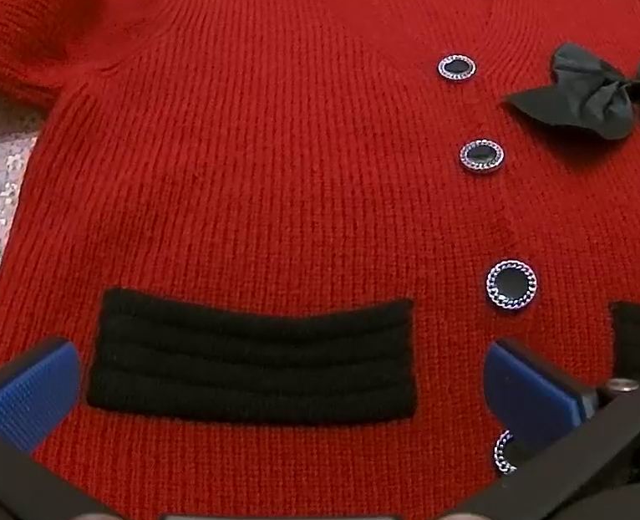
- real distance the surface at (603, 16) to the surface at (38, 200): 38.4 centimetres.
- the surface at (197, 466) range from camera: 20.9 centimetres.
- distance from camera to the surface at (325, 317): 23.4 centimetres.
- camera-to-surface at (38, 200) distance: 24.2 centimetres.
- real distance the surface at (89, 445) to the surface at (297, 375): 8.0 centimetres.
